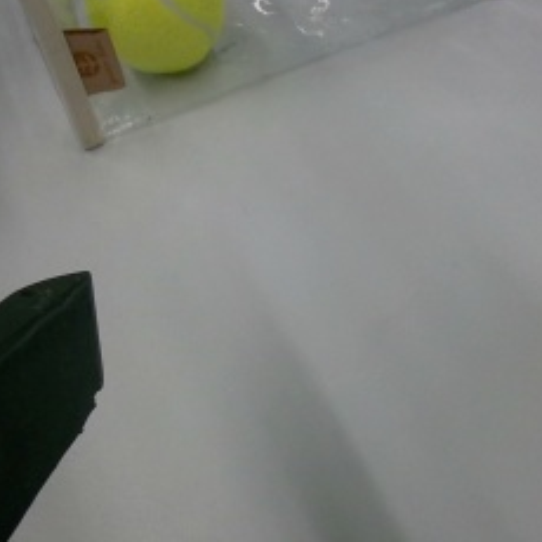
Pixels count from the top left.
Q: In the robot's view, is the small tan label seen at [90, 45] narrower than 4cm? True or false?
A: True
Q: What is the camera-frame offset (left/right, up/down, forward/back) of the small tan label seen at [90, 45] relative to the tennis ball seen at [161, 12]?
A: Left by 2.4cm, down by 2.3cm, back by 1.9cm
